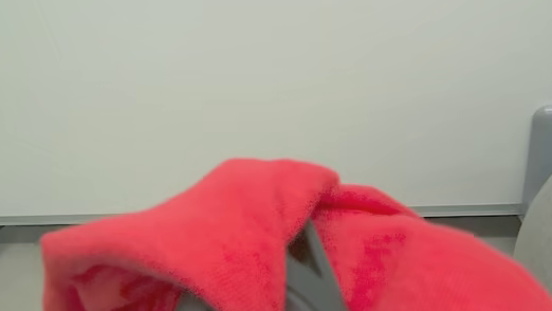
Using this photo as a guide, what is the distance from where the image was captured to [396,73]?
2.226ft

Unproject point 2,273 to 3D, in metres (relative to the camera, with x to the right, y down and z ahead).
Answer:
(-0.488, 0.211, 0.896)

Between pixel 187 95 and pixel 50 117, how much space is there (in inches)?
9.06

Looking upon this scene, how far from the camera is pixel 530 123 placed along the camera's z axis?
27.25 inches

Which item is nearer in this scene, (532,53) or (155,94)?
(532,53)

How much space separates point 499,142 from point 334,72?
0.813 feet

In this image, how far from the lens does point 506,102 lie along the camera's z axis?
680 mm

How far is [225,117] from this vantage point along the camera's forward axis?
0.747 m

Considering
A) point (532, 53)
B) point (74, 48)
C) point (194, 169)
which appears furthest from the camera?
point (194, 169)

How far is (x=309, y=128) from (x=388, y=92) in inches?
4.77

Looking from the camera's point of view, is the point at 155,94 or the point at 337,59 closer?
the point at 337,59

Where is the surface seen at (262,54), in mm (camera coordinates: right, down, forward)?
(-19, -133, 688)

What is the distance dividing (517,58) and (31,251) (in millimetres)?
866

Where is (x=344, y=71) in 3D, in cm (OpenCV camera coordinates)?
(8.9, -11.0, 68.6)

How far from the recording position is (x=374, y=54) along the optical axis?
66.8 cm

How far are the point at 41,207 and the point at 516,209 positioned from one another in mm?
781

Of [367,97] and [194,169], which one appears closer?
[367,97]

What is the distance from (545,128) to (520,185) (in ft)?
0.318

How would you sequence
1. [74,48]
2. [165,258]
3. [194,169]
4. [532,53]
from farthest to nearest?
[194,169] > [74,48] > [532,53] > [165,258]

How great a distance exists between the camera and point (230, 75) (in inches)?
28.01

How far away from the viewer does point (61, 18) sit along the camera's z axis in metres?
0.701

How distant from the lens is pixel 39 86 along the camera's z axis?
0.762 meters

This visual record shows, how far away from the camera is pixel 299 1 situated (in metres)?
0.646
